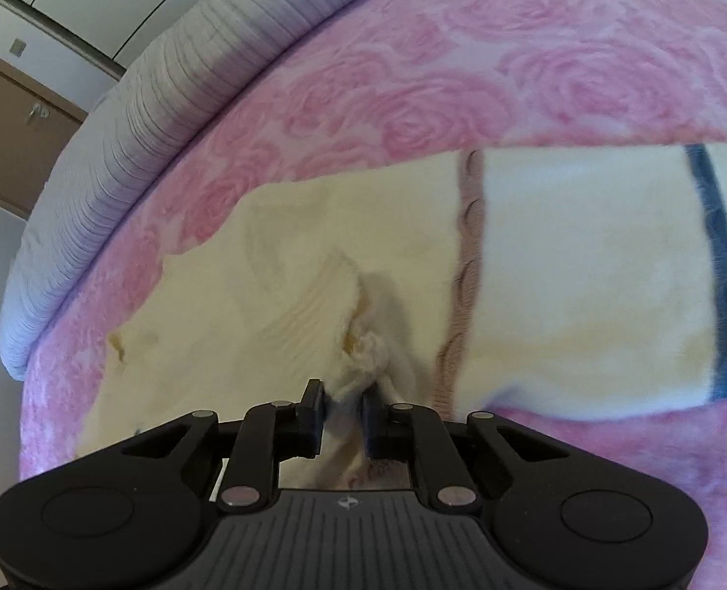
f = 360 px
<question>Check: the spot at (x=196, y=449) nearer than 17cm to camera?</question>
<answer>Yes.</answer>
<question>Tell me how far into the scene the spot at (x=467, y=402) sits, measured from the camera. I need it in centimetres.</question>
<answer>14.1cm.</answer>
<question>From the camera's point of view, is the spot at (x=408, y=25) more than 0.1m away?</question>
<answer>Yes.</answer>
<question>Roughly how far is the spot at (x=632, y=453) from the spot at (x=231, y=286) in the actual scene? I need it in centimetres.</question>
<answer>26.2cm.</answer>
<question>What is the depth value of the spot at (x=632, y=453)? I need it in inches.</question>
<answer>4.2in.</answer>
